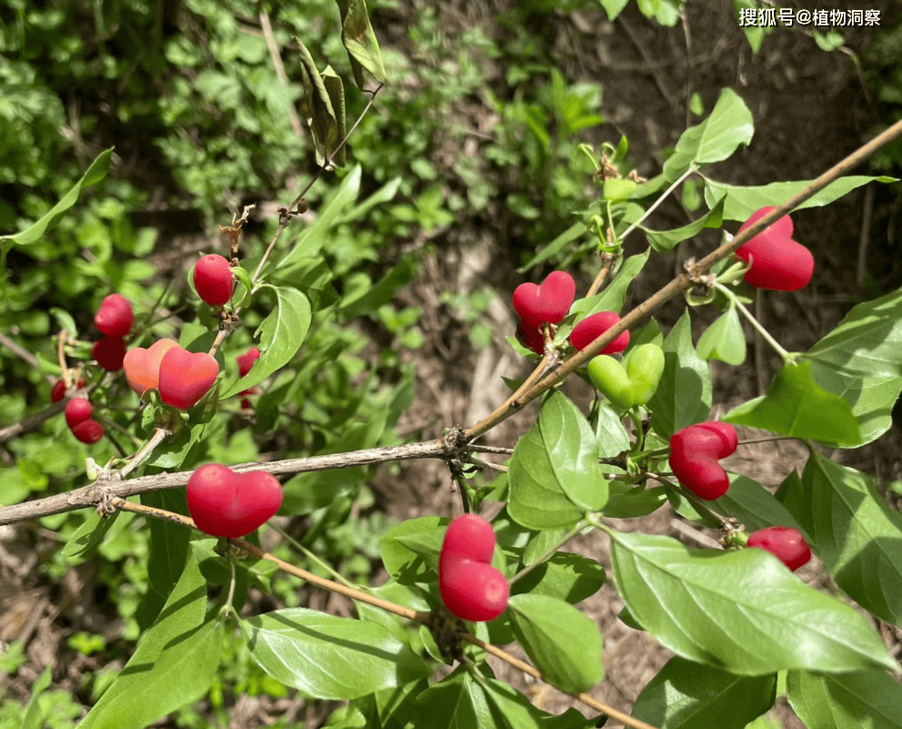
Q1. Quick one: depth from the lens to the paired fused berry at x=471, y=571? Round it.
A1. About 10 cm from the camera.

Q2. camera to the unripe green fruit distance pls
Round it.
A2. Close to 11 cm.

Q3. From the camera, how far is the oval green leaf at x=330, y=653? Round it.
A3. Estimated at 12 cm.

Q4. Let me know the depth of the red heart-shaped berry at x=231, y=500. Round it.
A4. It's 11 cm away.

